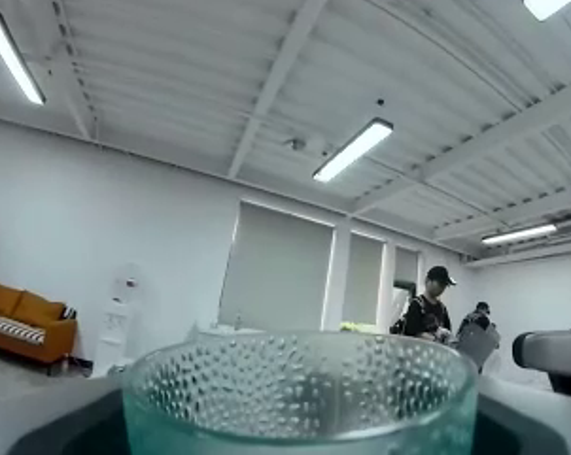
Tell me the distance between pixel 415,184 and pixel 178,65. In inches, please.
106.1 in
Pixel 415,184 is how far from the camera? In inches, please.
122.0 in
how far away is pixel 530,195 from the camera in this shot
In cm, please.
295.6 cm
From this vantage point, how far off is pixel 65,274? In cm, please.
284.1 cm
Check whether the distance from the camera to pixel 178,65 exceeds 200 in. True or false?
false
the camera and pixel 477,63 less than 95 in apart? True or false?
true
